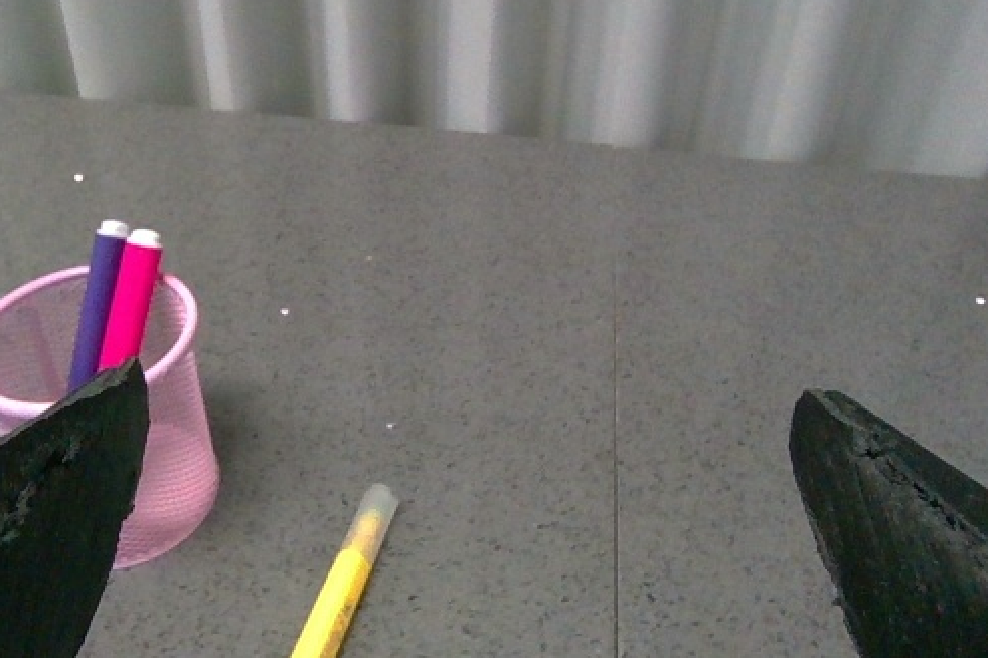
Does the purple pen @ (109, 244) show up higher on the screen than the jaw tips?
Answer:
Yes.
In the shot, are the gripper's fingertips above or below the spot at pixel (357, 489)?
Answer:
Above.
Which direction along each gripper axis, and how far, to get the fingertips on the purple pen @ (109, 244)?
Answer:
128 millimetres left; 99 millimetres down; 199 millimetres forward.
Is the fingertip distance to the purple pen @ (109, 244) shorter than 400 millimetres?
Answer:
Yes.
